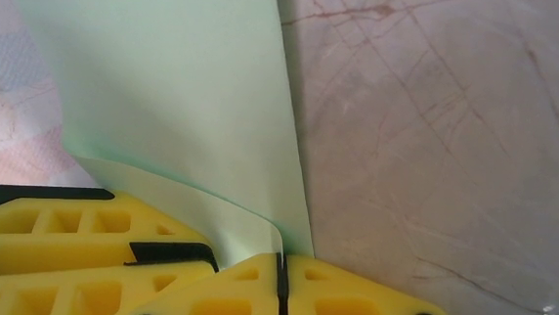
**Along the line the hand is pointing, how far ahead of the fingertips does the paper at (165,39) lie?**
0.5 inches

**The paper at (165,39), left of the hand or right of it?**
Left

